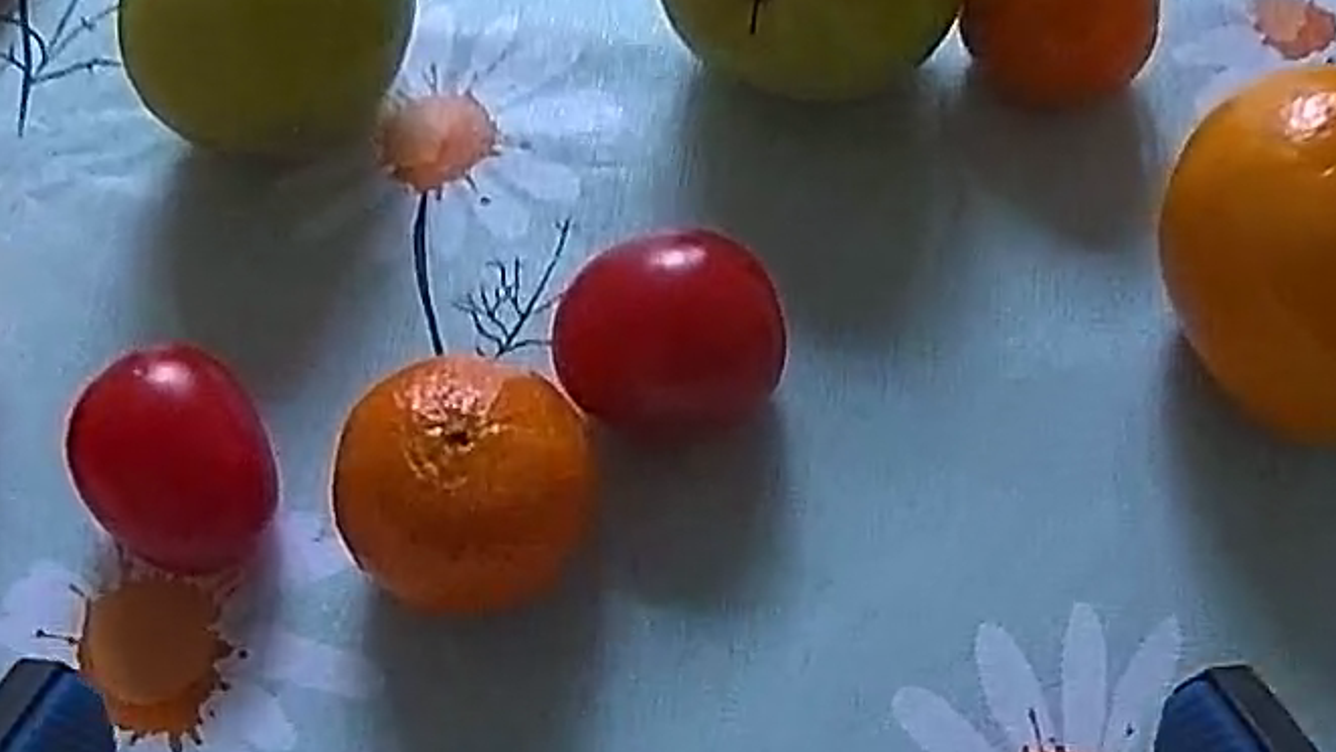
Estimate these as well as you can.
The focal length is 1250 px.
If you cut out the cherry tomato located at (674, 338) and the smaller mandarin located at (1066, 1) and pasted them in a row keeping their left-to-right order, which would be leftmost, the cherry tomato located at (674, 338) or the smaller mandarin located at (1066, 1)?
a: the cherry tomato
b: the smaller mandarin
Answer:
a
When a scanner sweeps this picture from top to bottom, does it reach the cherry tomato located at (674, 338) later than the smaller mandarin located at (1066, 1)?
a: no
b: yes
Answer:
b
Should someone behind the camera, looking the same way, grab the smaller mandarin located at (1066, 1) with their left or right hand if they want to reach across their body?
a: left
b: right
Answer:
a
